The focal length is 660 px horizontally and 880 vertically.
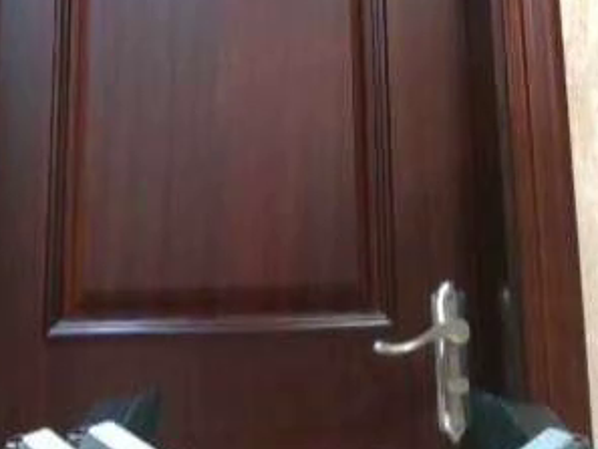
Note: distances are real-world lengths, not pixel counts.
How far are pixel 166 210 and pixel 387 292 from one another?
303mm

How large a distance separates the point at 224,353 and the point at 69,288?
0.698ft

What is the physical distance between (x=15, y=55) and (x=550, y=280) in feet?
2.373

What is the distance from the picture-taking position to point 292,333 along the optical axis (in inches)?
33.27

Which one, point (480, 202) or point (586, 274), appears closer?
point (586, 274)

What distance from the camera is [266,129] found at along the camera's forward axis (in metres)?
0.879

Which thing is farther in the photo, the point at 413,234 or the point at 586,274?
the point at 413,234

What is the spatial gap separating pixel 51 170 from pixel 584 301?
0.680 m

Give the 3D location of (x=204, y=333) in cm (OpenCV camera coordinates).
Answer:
(-12.2, 10.4, 84.1)

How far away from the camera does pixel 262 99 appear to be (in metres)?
0.884

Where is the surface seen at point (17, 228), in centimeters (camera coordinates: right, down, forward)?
(-37.2, 0.4, 85.0)

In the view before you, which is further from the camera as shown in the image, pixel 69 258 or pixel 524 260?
pixel 69 258

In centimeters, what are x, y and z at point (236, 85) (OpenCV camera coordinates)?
(-8.6, -14.3, 88.6)

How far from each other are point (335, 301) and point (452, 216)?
0.176 metres

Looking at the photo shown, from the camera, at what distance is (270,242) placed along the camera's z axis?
861 millimetres

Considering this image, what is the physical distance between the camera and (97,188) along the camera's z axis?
86.2cm

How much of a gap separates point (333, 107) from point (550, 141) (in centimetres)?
27.9

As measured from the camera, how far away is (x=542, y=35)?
785 millimetres

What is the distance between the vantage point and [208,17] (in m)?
0.896

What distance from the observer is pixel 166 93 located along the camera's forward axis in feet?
2.890

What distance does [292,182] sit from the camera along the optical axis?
871 mm
